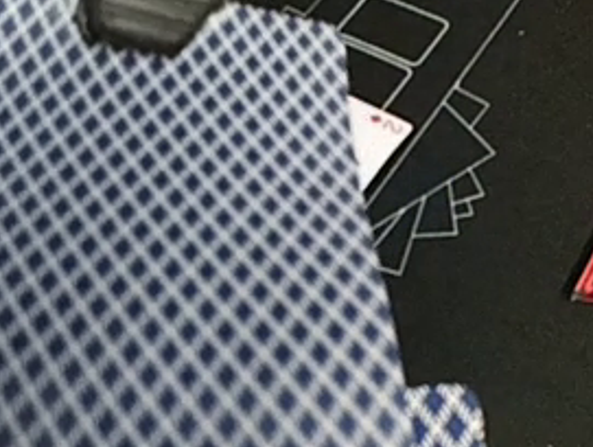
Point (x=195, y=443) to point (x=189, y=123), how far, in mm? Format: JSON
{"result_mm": 50}
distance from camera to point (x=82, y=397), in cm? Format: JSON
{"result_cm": 6.6}
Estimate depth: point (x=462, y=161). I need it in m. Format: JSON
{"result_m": 0.307}
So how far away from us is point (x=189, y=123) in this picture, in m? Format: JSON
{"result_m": 0.102}
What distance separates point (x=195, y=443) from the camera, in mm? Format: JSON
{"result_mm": 68}
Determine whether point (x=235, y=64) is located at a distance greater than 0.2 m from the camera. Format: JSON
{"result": false}
